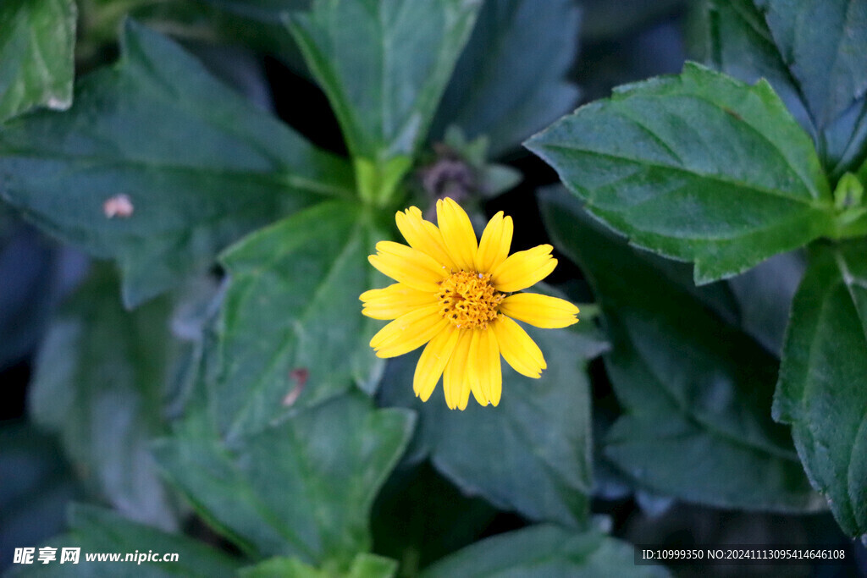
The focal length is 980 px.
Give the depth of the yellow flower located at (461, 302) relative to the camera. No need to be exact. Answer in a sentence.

The yellow flower located at (461, 302) is at a depth of 12 cm.

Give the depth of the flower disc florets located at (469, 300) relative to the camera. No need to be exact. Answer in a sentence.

The flower disc florets located at (469, 300) is at a depth of 12 cm.

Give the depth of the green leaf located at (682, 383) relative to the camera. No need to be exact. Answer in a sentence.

The green leaf located at (682, 383) is at a depth of 14 cm.

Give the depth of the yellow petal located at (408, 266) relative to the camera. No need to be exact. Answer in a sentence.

The yellow petal located at (408, 266) is at a depth of 11 cm.

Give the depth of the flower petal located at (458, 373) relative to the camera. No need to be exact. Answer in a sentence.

The flower petal located at (458, 373) is at a depth of 11 cm.

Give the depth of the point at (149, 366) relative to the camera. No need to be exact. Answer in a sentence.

The point at (149, 366) is at a depth of 17 cm.

